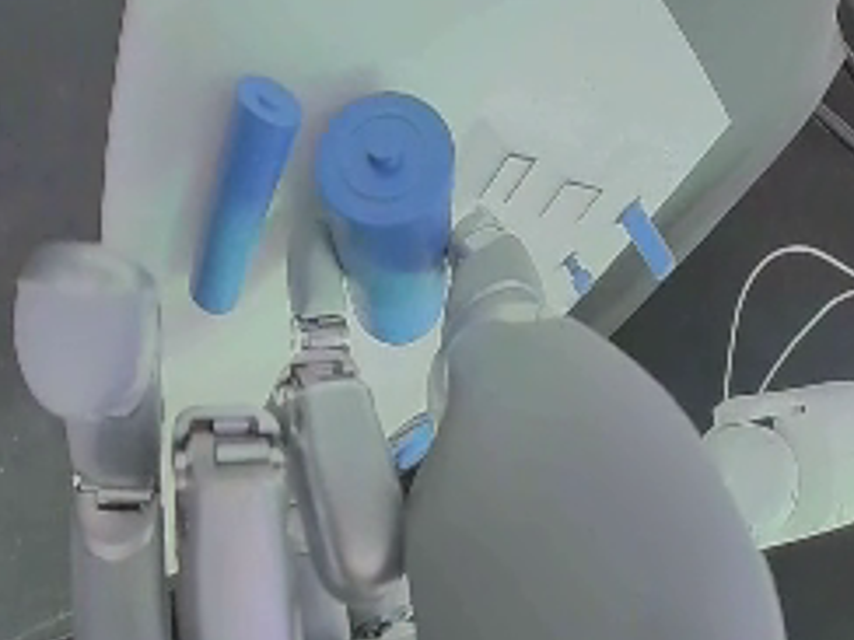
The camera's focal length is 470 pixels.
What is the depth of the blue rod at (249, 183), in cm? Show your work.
True size ≈ 4.8 cm
Edge pixels: (217, 311), (275, 80)
Size in the image = √((275 - 217)² + (311 - 80)²) = 238 px
Depth = focal length · true size / size in the image = 470 · 4.8 / 238 = 9.5 cm
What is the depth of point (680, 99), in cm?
21.8
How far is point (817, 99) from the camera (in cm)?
48.4
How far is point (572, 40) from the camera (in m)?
0.137
